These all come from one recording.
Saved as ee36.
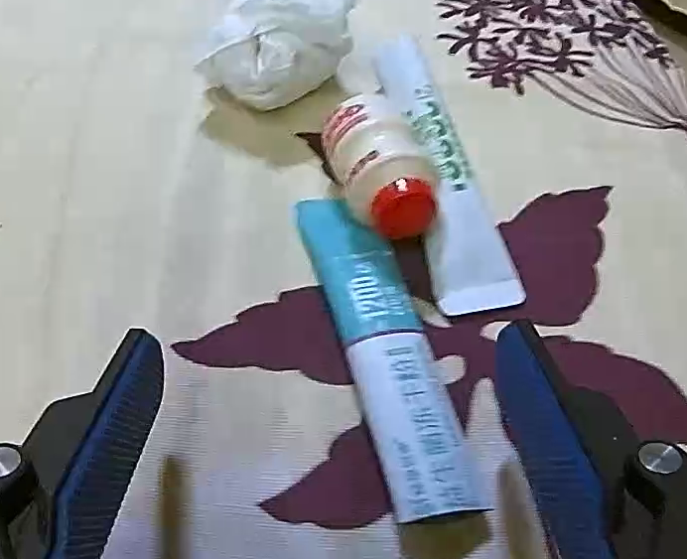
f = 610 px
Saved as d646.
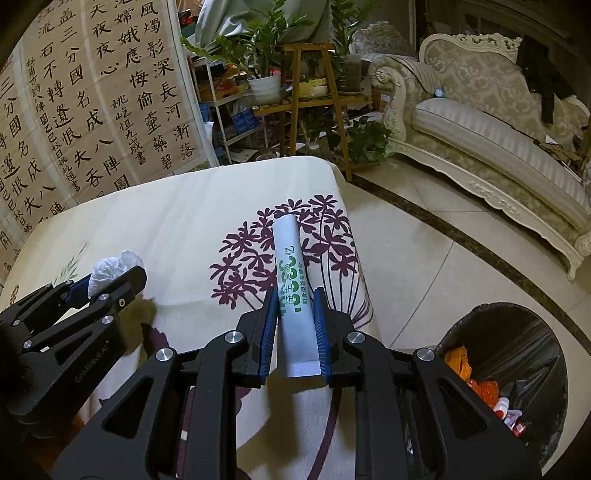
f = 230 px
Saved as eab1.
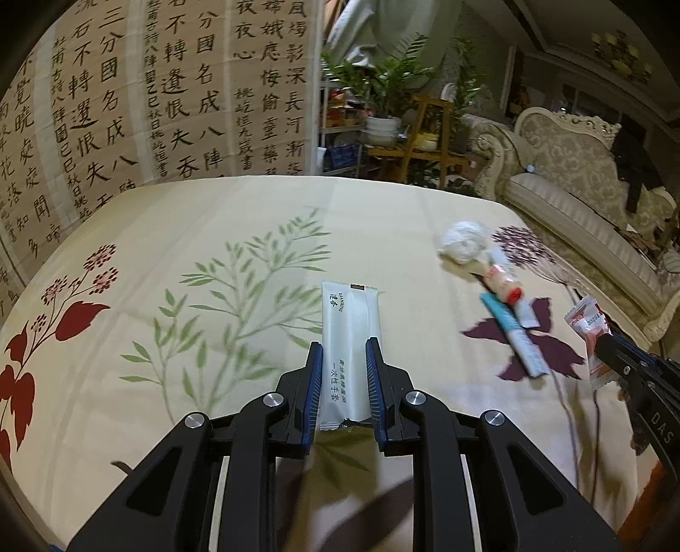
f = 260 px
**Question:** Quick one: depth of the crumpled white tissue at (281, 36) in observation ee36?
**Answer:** About 0.18 metres.

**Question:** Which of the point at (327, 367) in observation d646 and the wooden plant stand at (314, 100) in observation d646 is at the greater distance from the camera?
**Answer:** Farther: the wooden plant stand at (314, 100) in observation d646

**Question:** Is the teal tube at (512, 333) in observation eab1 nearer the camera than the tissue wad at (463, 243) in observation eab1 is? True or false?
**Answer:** true

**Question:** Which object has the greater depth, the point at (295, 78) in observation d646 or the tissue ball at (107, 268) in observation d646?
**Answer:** The point at (295, 78) in observation d646 is deeper.

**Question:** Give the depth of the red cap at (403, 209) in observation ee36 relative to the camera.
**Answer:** 0.15 metres or so.

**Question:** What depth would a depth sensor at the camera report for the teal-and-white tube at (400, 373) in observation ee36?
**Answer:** 0.14 metres or so.

